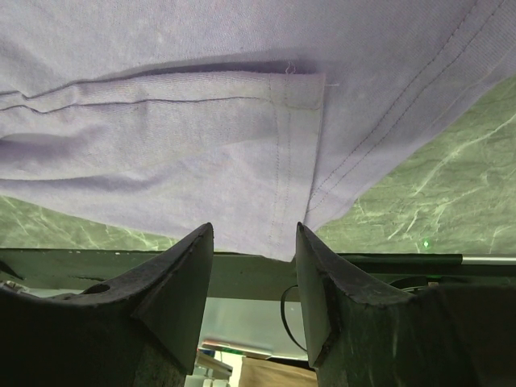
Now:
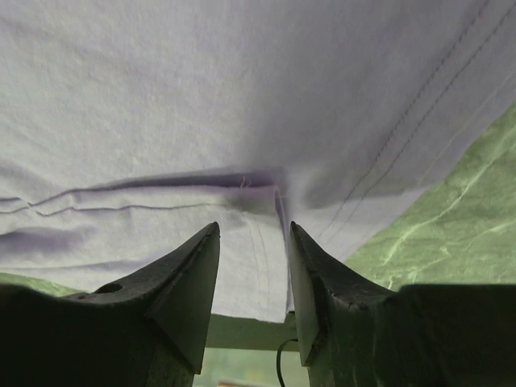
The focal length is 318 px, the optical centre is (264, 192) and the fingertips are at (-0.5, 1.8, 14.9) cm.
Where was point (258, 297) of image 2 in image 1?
[270, 229]
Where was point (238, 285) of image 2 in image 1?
[250, 215]
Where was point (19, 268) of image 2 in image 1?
[8, 180]
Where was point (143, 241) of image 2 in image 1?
[157, 145]
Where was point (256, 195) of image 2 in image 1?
[300, 85]
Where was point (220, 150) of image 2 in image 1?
[266, 24]
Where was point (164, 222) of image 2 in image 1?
[185, 121]
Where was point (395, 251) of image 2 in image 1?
[431, 178]
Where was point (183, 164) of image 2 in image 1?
[217, 44]
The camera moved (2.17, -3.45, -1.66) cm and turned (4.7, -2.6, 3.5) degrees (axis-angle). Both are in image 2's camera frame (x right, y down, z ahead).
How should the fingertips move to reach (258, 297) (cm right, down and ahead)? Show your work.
In image 1: (270, 229)
Lens distortion: small
Without the rotation = (270, 229) rotated by (-4.7, 2.6, -3.5) degrees = (288, 255)
Shift in y = 255 - 297 = -42 px
Pixels from centre = 255 - 192 = 63 px
Depth = (focal length · move down - pixels from centre · move ahead) / shift = (318 · (-3.45) - 63 · (-1.66)) / (-42) = (-1097.1 - (-104.58)) / (-42) = -992.52 / (-42) = 23.6 cm
Right of the camera = (x - centre x) · depth / focal length = (258 - 264) · 23.6 / 318 = -0.4 cm
Down from the camera = (y - centre y) · depth / focal length = (297 - 192) · 23.6 / 318 = 7.8 cm
From the fingertips = (right, down, depth) - fingertips = (-0.4, 7.8, 23.6) - (-0.5, 1.8, 14.9) = (0.1, 6.0, 8.7) cm
Between the fingers? no
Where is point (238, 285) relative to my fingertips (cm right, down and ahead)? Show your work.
In image 1: (250, 215)
Lens distortion: small
Without the rotation = (250, 215) rotated by (-4.7, 2.6, -3.5) degrees = (267, 242)
Shift in y = 242 - 285 = -43 px
Pixels from centre = 242 - 192 = 50 px
Depth = (focal length · move down - pixels from centre · move ahead) / shift = (318 · (-3.45) - 50 · (-1.66)) / (-43) = (-1097.1 - (-83)) / (-43) = -1014.1 / (-43) = 23.6 cm
Right of the camera = (x - centre x) · depth / focal length = (238 - 264) · 23.6 / 318 = -1.9 cm
Down from the camera = (y - centre y) · depth / focal length = (285 - 192) · 23.6 / 318 = 6.9 cm
From the fingertips = (right, down, depth) - fingertips = (-1.9, 6.9, 23.6) - (-0.5, 1.8, 14.9) = (-1.4, 5.1, 8.7) cm
Between the fingers? no
